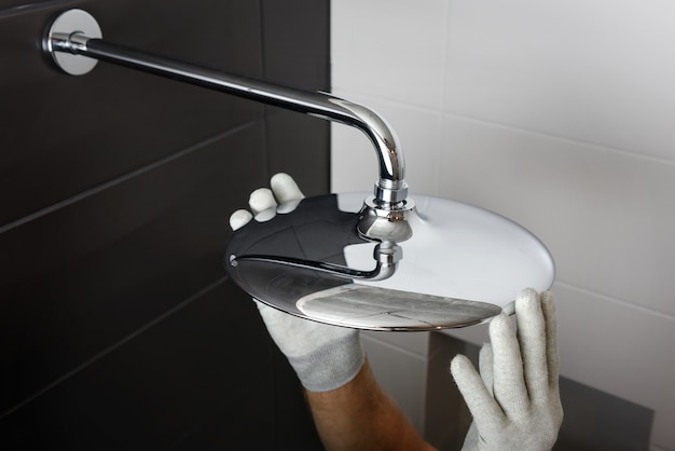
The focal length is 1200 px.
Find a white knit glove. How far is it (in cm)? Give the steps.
Pixel: (297, 333)
Endpoints: (260, 189), (331, 387)
Apparent size = √((331 − 260)² + (387 − 189)²) = 210 px
Physical size ≈ 21.4 cm
Depth = focal length × physical size / apparent size = 1200 × 21.4 / 210 = 122.3 cm
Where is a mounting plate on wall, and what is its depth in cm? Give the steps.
Pixel: (65, 40)
Endpoints: (69, 73), (73, 10)
Apparent size = √((73 − 69)² + (73 − 10)²) = 63 px
Physical size ≈ 5.8 cm
Depth = focal length × physical size / apparent size = 1200 × 5.8 / 63 = 110.5 cm
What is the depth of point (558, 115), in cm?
127.4
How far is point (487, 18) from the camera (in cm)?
128.6
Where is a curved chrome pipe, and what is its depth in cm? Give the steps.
Pixel: (240, 87)
Endpoints: (53, 23), (402, 155)
Apparent size = √((402 − 53)² + (155 − 23)²) = 373 px
Physical size ≈ 30.2 cm
Depth = focal length × physical size / apparent size = 1200 × 30.2 / 373 = 97.2 cm
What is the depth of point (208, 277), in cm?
137.1
